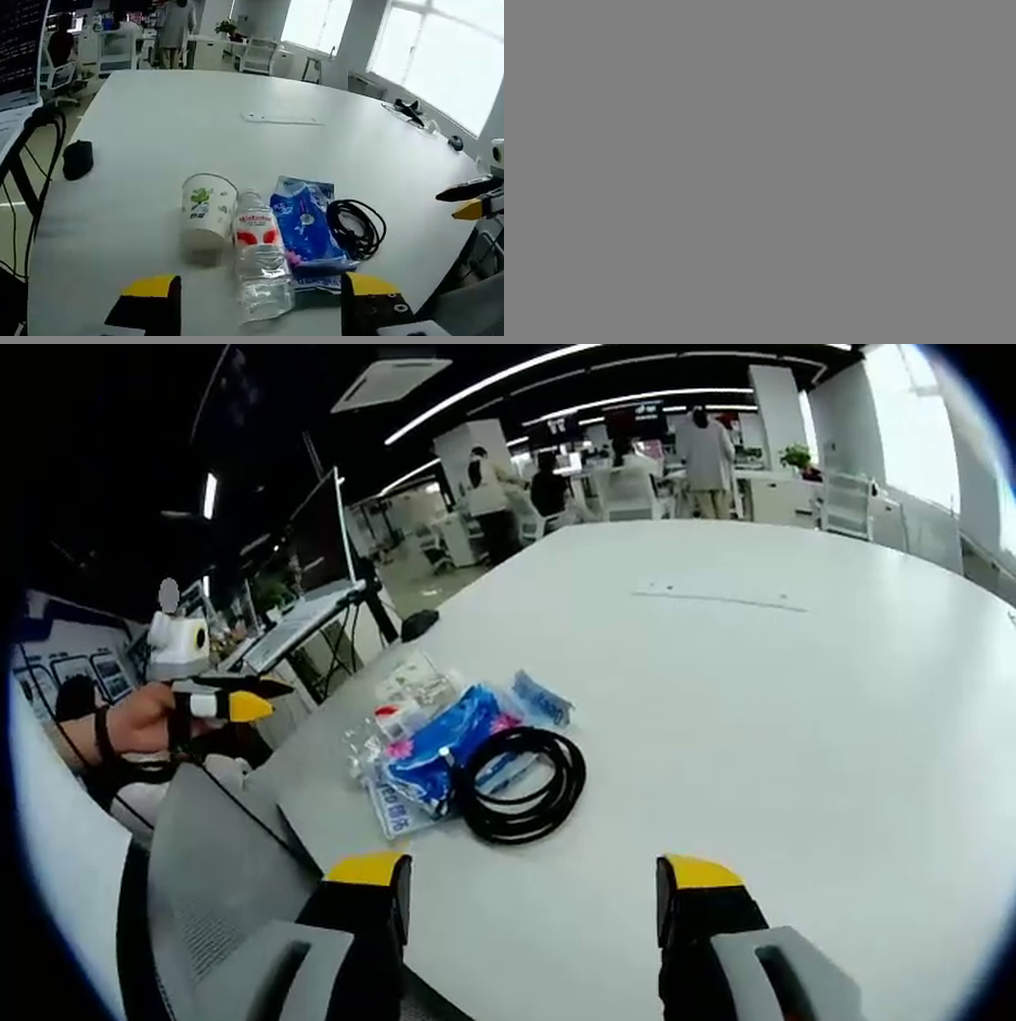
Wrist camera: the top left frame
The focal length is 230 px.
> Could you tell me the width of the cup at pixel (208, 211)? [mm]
~60mm
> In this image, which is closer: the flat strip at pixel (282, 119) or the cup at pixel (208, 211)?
The cup
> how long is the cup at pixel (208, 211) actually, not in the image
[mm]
~94mm
